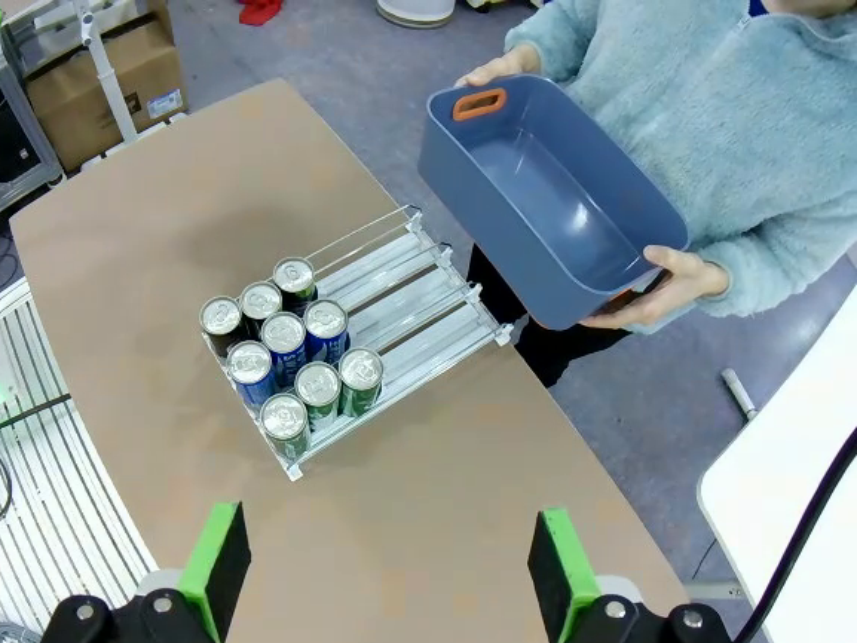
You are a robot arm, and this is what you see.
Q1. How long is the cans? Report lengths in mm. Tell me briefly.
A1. It measures roughly 72 mm.

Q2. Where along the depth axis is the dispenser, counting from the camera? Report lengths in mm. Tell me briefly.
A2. About 796 mm from the camera.

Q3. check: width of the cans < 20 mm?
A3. no

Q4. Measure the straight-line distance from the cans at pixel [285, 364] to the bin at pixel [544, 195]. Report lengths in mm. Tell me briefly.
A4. ~375 mm

